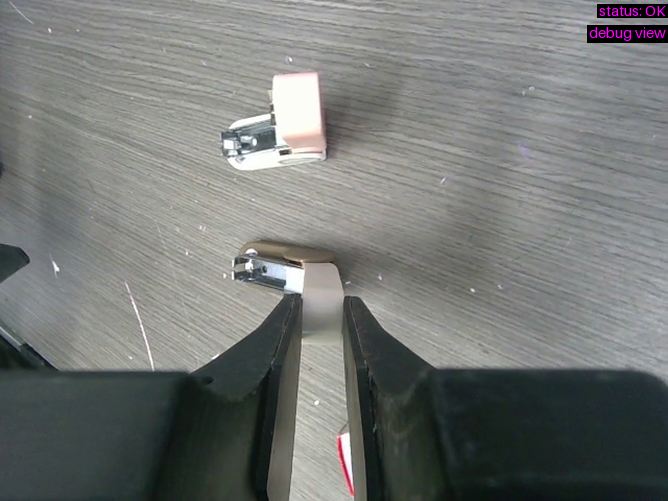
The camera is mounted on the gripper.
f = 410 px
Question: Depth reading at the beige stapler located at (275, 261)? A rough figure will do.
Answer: 219 mm.

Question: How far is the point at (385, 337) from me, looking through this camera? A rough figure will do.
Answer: Looks like 101 mm.

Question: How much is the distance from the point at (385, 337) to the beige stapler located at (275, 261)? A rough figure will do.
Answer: 127 mm or so.

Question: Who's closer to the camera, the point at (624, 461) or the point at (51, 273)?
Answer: The point at (624, 461) is closest.

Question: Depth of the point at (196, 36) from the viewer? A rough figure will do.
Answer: Somewhere near 240 mm.

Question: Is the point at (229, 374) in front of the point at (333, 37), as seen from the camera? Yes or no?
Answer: yes

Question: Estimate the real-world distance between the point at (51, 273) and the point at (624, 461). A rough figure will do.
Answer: Looks like 422 mm.

